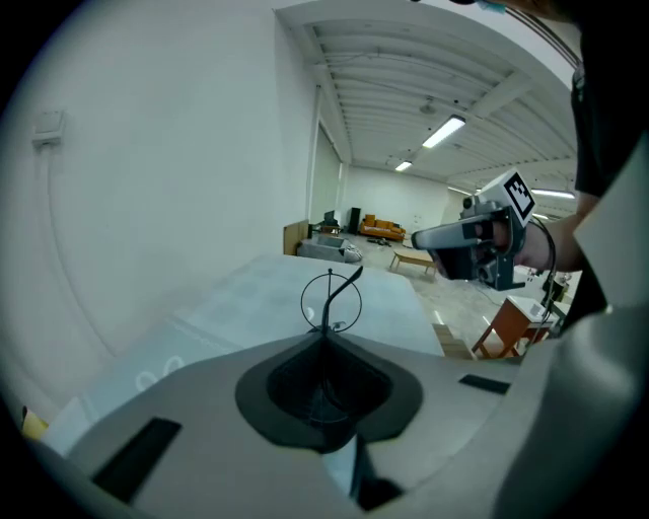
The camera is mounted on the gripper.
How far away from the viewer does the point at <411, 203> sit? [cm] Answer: 454.2 cm.
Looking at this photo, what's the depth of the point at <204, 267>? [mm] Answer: 589 mm.
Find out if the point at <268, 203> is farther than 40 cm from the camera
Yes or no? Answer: Yes.
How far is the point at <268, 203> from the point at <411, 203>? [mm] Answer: 5068 mm.
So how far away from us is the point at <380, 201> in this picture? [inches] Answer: 187.1 in.
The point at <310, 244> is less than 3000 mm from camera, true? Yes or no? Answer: Yes.
